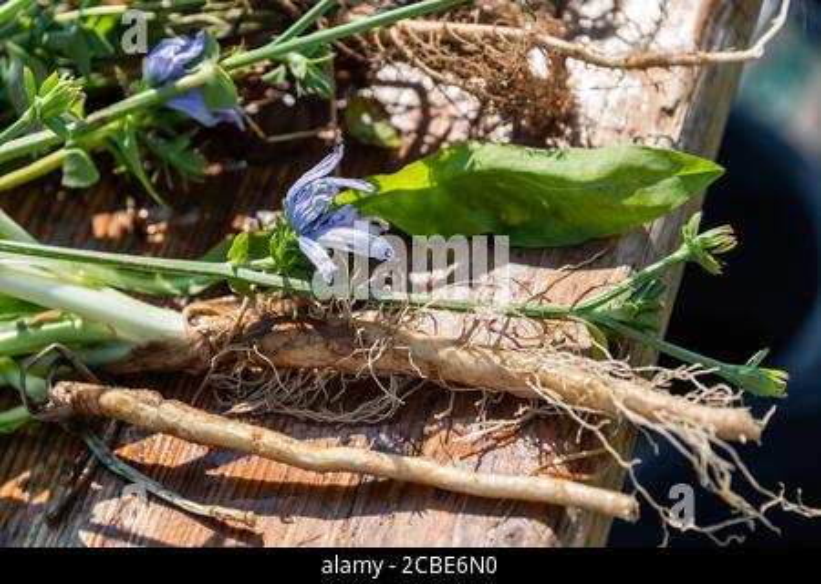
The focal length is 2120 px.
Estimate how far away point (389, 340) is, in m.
0.634
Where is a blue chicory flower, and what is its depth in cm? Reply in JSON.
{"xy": [331, 218], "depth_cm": 62.8}
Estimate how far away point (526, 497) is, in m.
0.601
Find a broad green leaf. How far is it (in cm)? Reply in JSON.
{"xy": [533, 190], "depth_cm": 65.6}
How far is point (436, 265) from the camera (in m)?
0.672
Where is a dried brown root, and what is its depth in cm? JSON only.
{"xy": [325, 458], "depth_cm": 61.7}
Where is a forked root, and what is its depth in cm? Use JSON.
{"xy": [449, 365], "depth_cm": 63.1}
